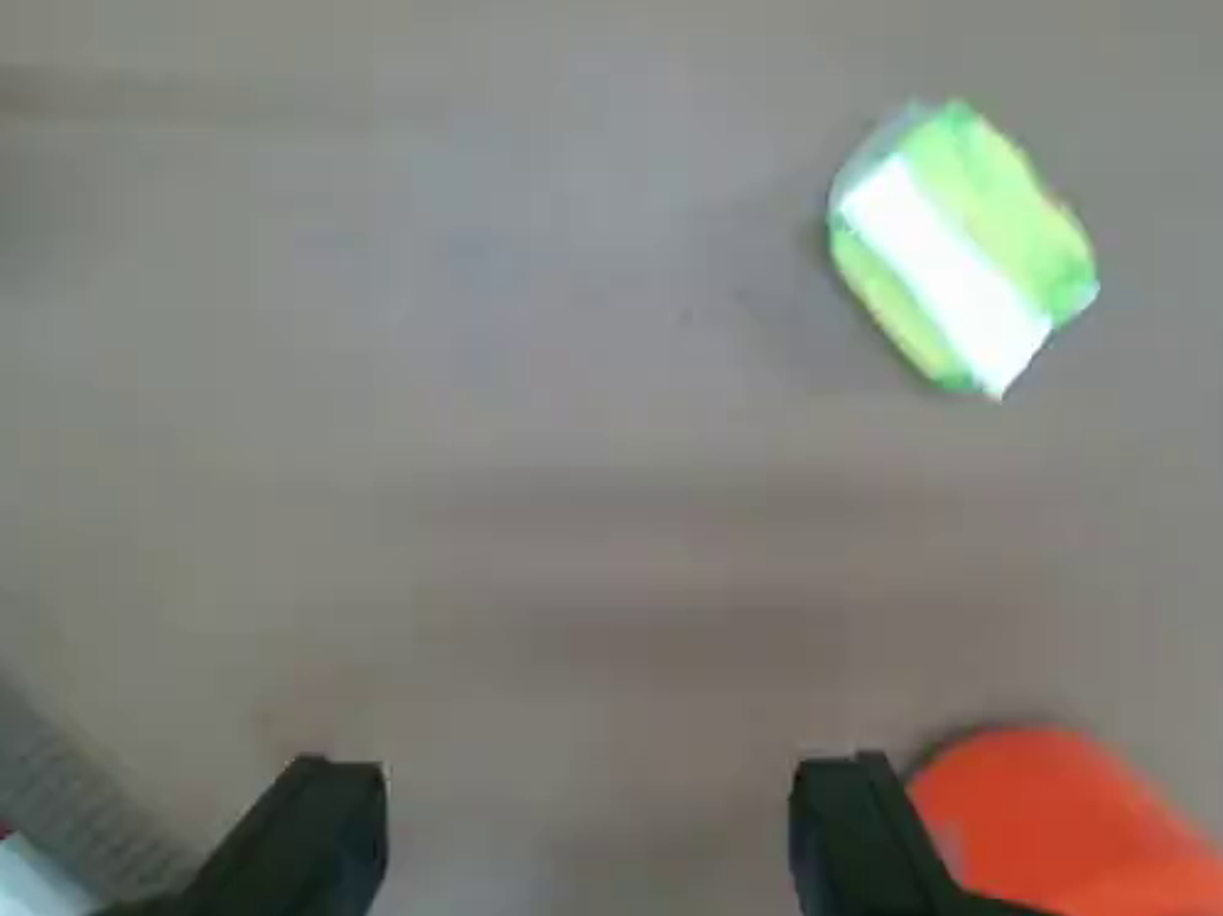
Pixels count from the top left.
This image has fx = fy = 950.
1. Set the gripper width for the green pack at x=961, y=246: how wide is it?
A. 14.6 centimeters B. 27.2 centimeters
A
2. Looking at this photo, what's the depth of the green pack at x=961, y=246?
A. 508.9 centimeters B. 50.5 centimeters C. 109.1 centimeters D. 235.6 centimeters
B
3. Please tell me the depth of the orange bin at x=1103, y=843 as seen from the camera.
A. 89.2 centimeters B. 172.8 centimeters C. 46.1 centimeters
C
